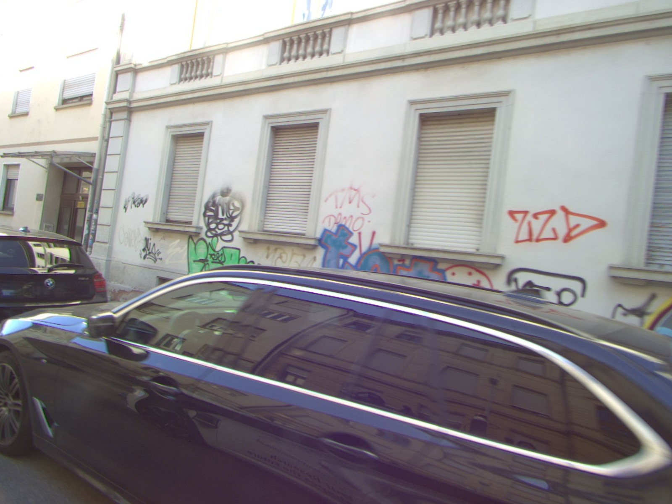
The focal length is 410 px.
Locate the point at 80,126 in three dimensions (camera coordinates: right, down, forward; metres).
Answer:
(-6.65, -3.14, 10.89)

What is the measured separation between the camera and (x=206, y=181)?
8143 millimetres

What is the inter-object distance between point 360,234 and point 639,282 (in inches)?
136

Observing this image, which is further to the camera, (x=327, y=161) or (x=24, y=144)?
(x=24, y=144)

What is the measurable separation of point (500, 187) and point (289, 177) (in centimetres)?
355

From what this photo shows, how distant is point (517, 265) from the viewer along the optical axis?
5.07m

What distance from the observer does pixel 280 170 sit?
7.34m

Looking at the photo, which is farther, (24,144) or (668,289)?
(24,144)

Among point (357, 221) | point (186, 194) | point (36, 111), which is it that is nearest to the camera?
point (357, 221)

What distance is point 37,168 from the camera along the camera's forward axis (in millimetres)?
11915

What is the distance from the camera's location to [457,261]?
5.38 meters

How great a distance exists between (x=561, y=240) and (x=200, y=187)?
251 inches

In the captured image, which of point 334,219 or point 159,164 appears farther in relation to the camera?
point 159,164

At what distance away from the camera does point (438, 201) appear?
577 centimetres

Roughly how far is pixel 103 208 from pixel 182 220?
2.58 meters

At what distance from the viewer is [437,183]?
5.79 meters

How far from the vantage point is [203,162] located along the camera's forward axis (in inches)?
322

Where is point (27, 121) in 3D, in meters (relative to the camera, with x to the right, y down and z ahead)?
(-9.20, -3.74, 12.50)

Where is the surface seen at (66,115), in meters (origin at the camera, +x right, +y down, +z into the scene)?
(-7.29, -3.56, 11.34)

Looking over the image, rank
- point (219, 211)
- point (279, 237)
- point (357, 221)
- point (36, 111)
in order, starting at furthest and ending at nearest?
point (36, 111)
point (219, 211)
point (279, 237)
point (357, 221)

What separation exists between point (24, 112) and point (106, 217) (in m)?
6.03

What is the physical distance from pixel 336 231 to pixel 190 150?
4.12m

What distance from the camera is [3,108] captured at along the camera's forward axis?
13.5m
